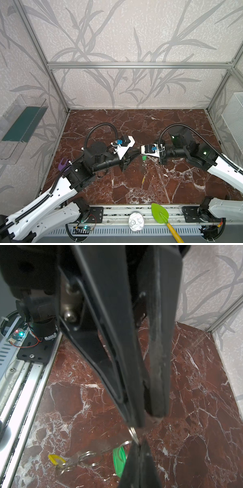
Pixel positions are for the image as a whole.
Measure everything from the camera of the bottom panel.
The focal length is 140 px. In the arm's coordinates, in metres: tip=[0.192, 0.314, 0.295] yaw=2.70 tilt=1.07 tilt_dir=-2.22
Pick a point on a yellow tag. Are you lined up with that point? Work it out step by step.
Yellow tag: at (56, 459)
Spot straight below the gripper: (91, 456)
Offset right in the picture: about -0.073 m
Offset up in the picture: about -0.006 m
Picture right, in the arm's axes = (cos(yaw), sin(yaw)) = (cos(2.70), sin(2.70)) = (-0.904, 0.427)
Picture up, in the arm's axes = (-sin(yaw), cos(yaw)) = (-0.427, -0.904)
Move = offset right * picture right + offset up * picture up = -0.073 * (-0.904, 0.427) + (-0.006) * (-0.427, -0.904) = (0.069, -0.026) m
Target = tip + move = (0.192, 0.314) + (0.069, -0.026) = (0.261, 0.288) m
Length of the move = sqrt(0.069^2 + (-0.026)^2) = 0.074 m
Lined up (within 0.02 m)? 0.074 >= 0.02, so no
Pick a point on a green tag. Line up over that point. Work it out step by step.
Green tag: at (120, 456)
Spot straight below the gripper: (91, 456)
Offset right in the picture: about 0.066 m
Offset up in the picture: about 0.000 m
Picture right, in the arm's axes = (cos(yaw), sin(yaw)) = (cos(2.70), sin(2.70)) = (-0.904, 0.427)
Picture up, in the arm's axes = (-sin(yaw), cos(yaw)) = (-0.427, -0.904)
Move = offset right * picture right + offset up * picture up = 0.066 * (-0.904, 0.427) + 0.000 * (-0.427, -0.904) = (-0.060, 0.028) m
Target = tip + move = (0.192, 0.314) + (-0.060, 0.028) = (0.132, 0.342) m
Length of the move = sqrt((-0.060)^2 + 0.028^2) = 0.066 m
Lined up before moving (within 0.02 m)? 0.066 >= 0.02, so no
